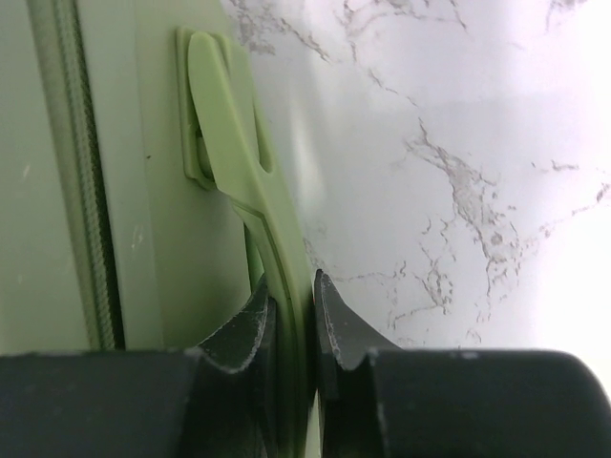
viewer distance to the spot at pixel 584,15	0.13 meters.
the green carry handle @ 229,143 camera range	0.11 meters.
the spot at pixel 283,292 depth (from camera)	0.11 meters.
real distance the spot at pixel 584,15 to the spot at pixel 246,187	0.14 meters.
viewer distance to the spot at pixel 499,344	0.16 meters.
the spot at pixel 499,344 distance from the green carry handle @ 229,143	0.14 meters.
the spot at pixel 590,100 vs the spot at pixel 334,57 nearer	The spot at pixel 590,100.
